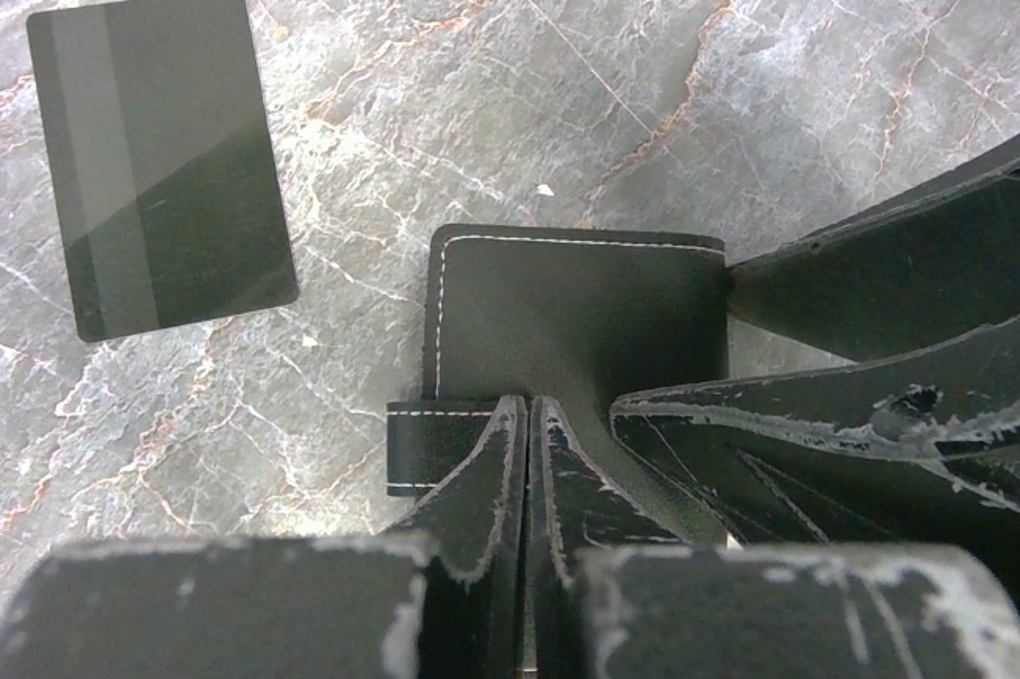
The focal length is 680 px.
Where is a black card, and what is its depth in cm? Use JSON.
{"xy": [149, 86], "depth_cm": 17.1}
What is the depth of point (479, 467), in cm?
10.3
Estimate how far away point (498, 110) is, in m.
0.180
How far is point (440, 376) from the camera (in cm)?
15.9
